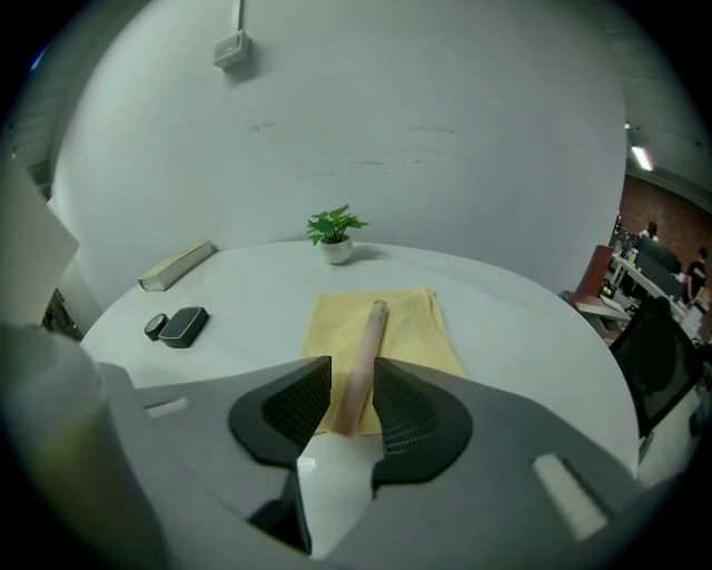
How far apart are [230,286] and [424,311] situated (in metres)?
0.33

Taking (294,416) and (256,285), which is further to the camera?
(256,285)

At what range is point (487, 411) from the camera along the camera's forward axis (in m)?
0.04

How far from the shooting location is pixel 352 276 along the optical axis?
270 mm

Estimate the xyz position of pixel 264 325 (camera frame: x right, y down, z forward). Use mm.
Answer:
(-116, 58, 191)

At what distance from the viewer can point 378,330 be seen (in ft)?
0.49

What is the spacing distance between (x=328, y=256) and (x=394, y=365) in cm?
23.0

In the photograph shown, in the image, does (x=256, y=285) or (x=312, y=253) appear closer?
(x=256, y=285)

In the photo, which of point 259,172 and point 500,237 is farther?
point 500,237

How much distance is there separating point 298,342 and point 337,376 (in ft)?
0.21

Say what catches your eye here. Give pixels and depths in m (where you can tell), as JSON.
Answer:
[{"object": "yellow cloth", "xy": [414, 331], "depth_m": 0.154}, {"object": "pinkish makeup tube", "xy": [364, 357]}]

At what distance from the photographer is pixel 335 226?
268 mm

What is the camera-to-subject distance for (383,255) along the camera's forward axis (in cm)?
32.6

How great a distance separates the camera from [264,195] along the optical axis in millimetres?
390

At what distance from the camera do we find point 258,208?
408mm

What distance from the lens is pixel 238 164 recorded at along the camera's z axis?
0.34 metres

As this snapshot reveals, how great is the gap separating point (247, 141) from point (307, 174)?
0.19 m

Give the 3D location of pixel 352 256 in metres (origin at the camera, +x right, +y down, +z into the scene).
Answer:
(-0.009, -0.046, 0.331)
